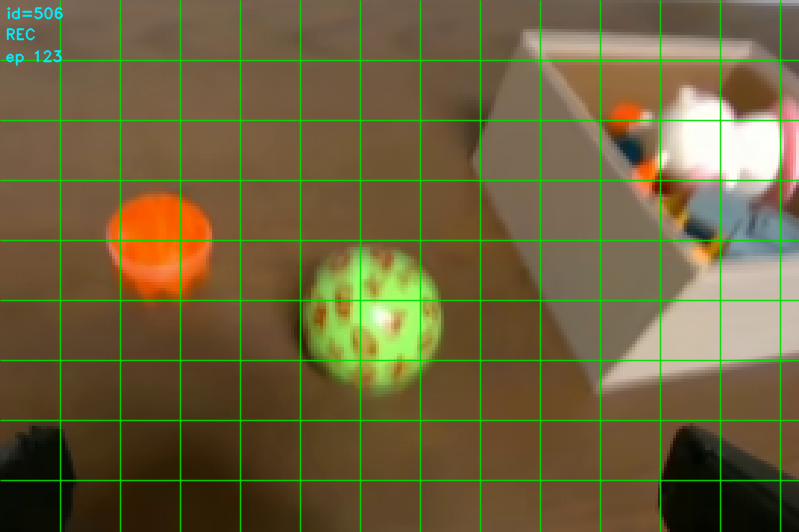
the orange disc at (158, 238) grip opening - 5 centimeters
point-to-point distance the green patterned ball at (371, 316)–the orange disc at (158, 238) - 12 centimeters
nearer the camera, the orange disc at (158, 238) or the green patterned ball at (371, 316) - the green patterned ball
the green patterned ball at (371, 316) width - 6 centimeters
